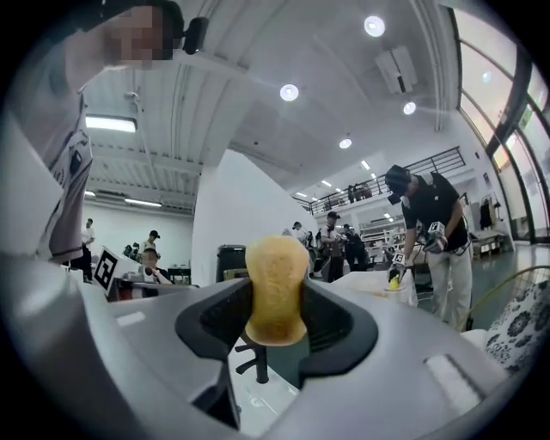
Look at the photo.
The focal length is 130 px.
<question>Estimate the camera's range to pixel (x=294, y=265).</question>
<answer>It's about 9.2 cm away.</answer>
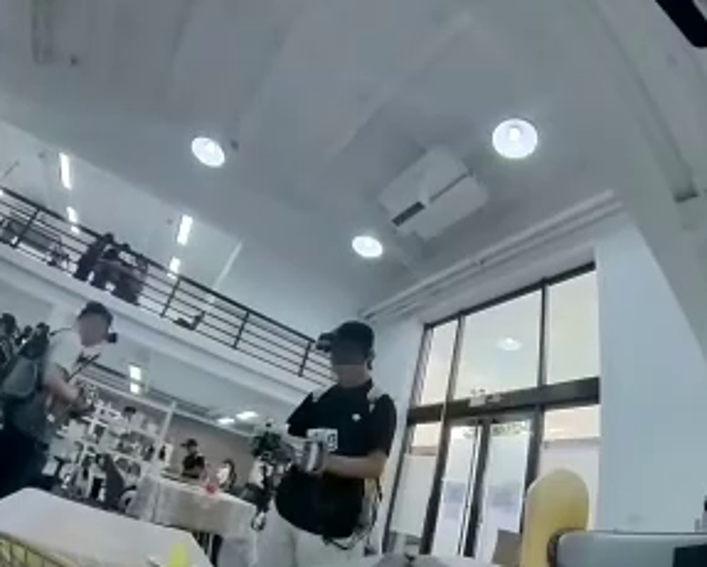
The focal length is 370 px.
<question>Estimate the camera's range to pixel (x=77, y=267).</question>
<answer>It's about 520.8 cm away.</answer>
